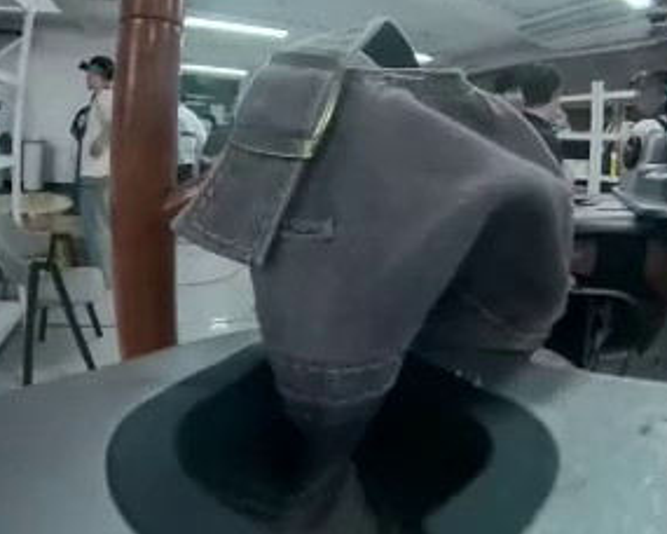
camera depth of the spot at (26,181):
151.9 in
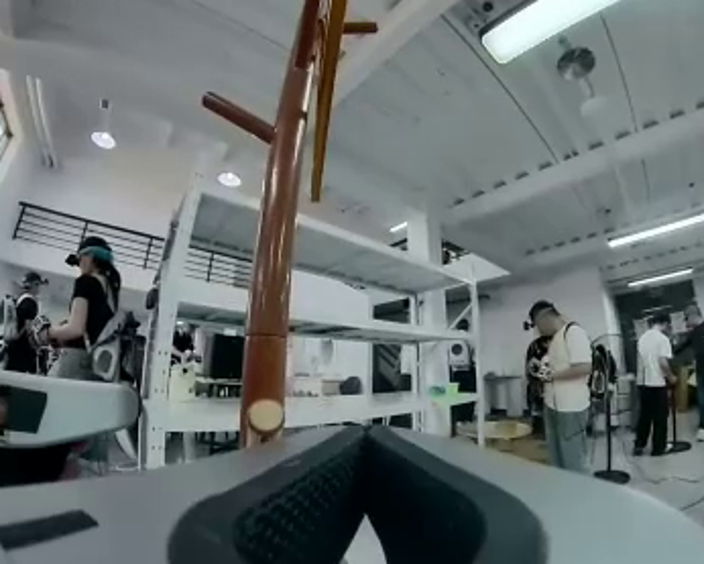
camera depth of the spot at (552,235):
142.2 in
